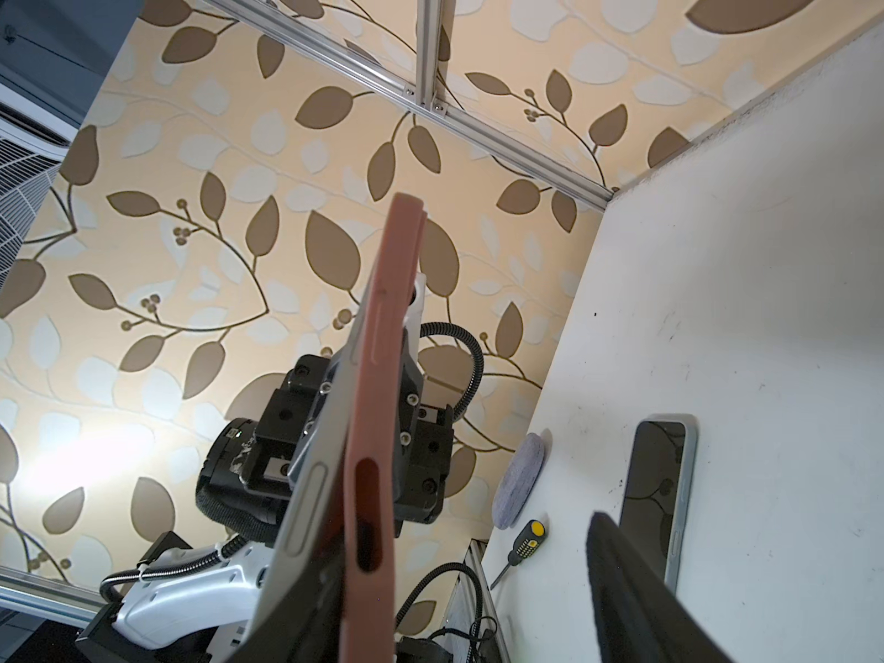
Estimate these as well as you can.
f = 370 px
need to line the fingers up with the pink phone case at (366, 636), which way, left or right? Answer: left
